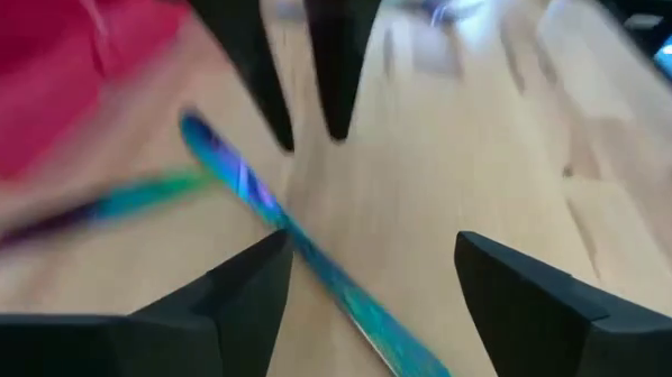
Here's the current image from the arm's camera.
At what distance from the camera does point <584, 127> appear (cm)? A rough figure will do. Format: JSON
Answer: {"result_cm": 30}
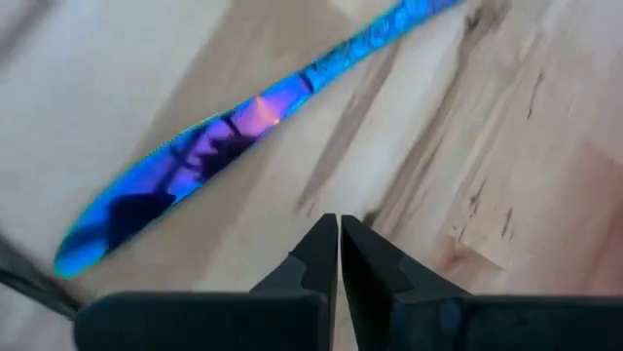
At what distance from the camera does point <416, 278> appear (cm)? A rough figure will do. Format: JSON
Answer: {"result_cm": 6}
